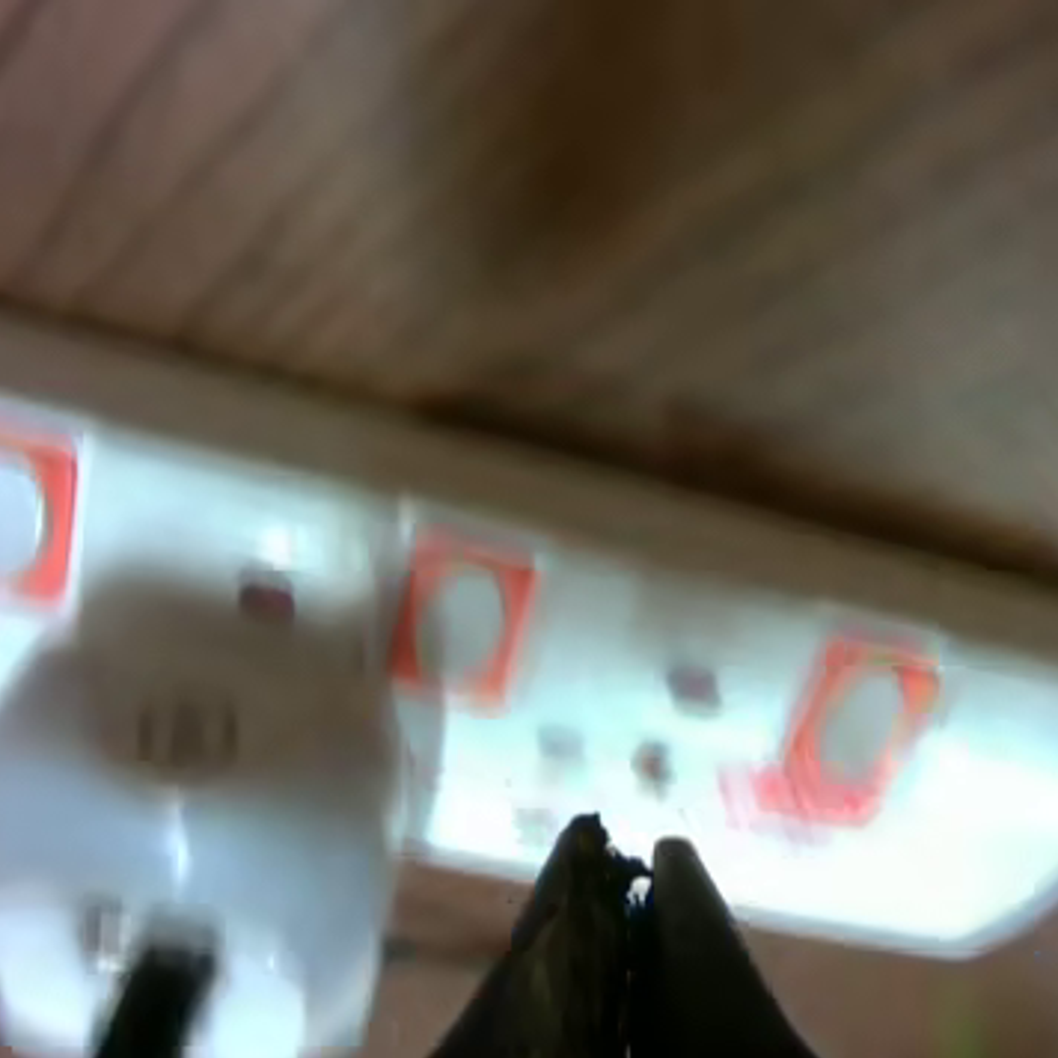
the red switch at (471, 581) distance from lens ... 11.7 centimetres
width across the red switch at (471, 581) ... 1.5 centimetres
